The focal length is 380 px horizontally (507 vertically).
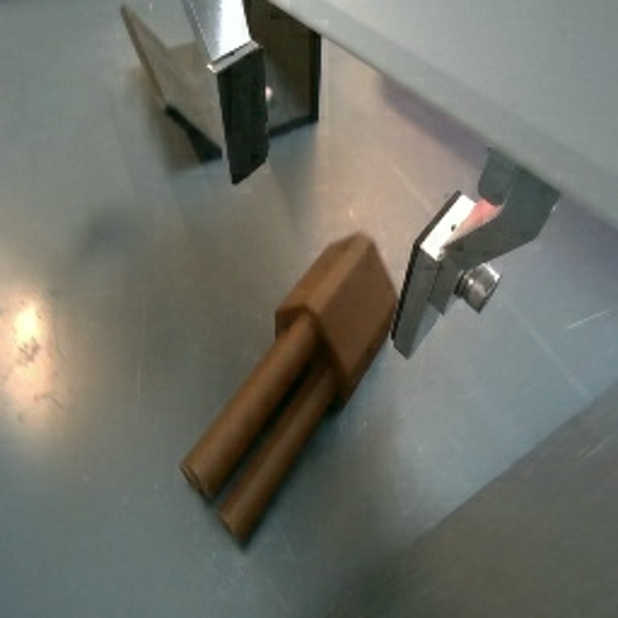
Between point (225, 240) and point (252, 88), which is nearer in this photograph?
point (252, 88)

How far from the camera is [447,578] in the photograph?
0.11 metres

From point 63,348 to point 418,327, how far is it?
0.529 feet

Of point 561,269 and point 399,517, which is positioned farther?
point 561,269

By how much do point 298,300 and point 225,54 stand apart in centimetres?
7.3

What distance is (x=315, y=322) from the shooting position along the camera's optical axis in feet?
0.47

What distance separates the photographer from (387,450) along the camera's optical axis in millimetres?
156

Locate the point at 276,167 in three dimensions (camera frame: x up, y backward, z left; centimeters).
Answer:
(6.9, -24.6, 1.7)

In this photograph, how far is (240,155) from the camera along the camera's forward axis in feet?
0.53

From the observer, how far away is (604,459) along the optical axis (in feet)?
0.43

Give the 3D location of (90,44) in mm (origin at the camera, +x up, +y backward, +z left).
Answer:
(173, -325, 184)

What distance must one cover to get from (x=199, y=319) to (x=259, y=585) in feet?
0.31

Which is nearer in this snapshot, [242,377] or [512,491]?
[512,491]

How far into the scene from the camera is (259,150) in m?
0.17

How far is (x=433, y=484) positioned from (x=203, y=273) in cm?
13.4

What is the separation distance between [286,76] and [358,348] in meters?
0.20

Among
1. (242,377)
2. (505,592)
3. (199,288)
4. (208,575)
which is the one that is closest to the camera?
(505,592)

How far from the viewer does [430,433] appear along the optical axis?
0.16 metres

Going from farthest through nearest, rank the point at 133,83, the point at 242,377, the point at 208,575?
the point at 133,83 > the point at 242,377 > the point at 208,575

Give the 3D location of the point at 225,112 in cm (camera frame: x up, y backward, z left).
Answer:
(5.8, -14.7, 3.0)

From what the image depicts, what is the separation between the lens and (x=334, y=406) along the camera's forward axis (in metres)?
0.17

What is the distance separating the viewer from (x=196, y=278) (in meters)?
0.20

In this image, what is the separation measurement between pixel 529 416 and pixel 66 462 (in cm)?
19.7
